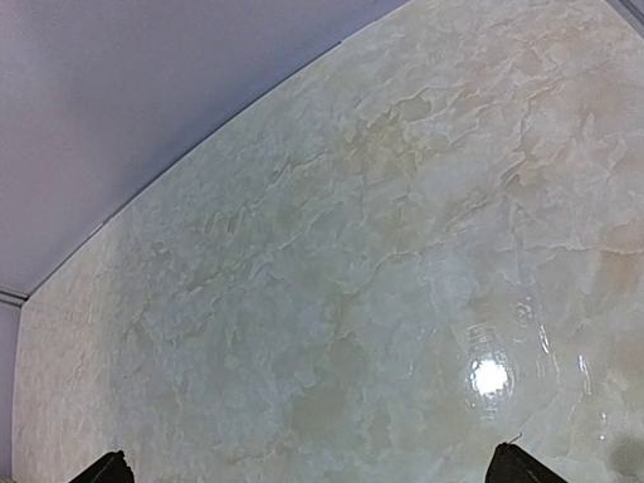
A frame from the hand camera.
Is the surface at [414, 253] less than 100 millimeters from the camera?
No.

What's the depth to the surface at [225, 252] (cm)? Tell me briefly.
The surface at [225, 252] lies at roughly 40.0 centimeters from the camera.

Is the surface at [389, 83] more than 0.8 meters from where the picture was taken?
No.

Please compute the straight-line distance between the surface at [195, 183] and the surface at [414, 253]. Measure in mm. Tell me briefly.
The distance from the surface at [195, 183] to the surface at [414, 253] is 292 millimeters.

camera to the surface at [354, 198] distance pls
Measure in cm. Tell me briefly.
The surface at [354, 198] has a depth from the camera of 32.8 centimeters.

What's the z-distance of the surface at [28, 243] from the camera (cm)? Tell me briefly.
The surface at [28, 243] has a depth from the camera of 65.2 centimeters.

